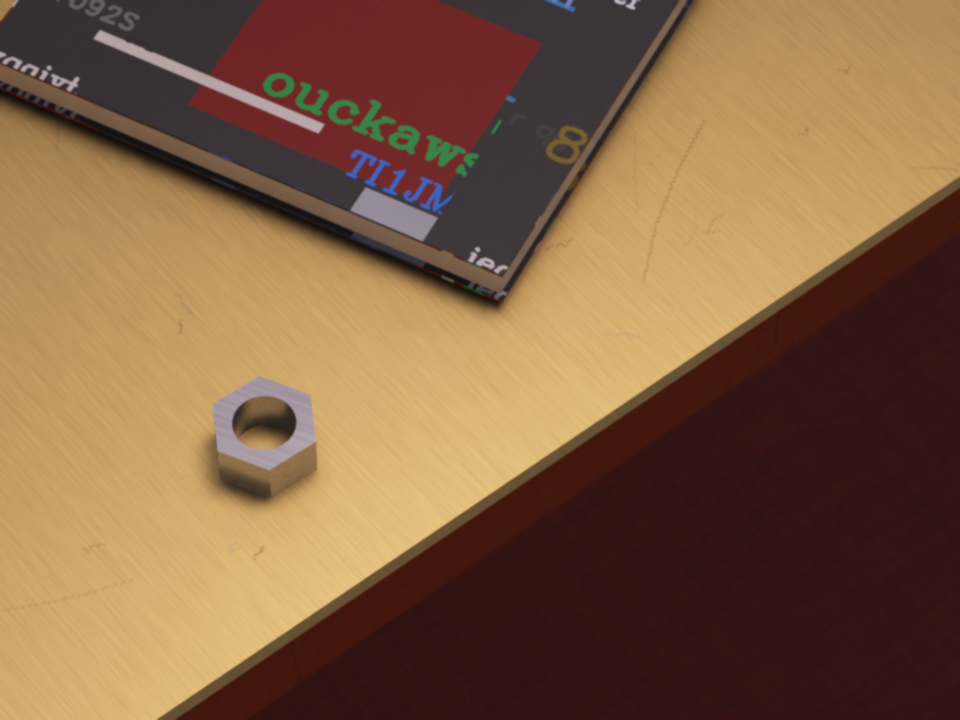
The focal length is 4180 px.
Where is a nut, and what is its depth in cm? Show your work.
Pixel: (260, 411)
Edge pixels: (259, 376), (271, 497)
Size in the image = sqrt((271 - 259)^2 + (497 - 376)^2) = 122 px
Real size: about 3.3 cm
Distance = focal length * real size / size in the image = 4180 * 3.3 / 122 = 113.1 cm
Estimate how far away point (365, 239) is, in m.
1.13
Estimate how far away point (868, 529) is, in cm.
183.1
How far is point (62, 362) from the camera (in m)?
1.11
